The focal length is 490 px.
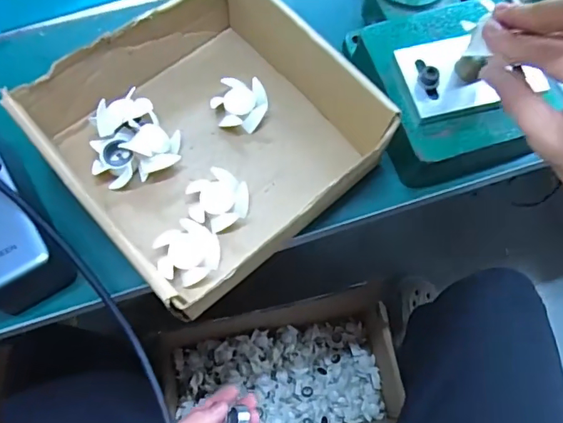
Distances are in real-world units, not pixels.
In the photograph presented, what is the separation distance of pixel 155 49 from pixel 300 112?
0.424 ft

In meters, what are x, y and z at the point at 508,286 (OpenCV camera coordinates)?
(0.253, 0.084, 0.546)

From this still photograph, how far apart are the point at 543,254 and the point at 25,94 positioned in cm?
113.2

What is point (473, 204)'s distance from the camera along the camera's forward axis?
1197 millimetres

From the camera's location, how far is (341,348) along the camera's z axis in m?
1.009

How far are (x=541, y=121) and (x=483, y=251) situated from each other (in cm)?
99.1

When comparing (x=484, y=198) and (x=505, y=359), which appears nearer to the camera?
(x=505, y=359)

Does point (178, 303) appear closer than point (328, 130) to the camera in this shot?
Yes

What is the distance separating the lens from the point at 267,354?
3.142 ft

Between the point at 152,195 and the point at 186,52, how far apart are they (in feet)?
0.432

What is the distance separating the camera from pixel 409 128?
35.6cm

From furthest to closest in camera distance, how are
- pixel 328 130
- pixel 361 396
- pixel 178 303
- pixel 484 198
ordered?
pixel 484 198 > pixel 361 396 > pixel 328 130 > pixel 178 303

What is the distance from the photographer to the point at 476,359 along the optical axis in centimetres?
49.6

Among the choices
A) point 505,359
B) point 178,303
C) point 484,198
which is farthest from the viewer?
point 484,198

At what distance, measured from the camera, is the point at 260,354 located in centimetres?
94.5

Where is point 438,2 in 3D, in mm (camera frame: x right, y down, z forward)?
(129, -172, 403)

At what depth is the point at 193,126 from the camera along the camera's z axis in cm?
39.6

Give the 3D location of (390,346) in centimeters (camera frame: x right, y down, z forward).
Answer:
(20.1, 24.9, 90.0)

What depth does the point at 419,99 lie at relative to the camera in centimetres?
35.3

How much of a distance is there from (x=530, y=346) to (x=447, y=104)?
0.313 meters

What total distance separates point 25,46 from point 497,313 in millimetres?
528

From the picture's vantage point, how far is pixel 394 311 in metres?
1.058
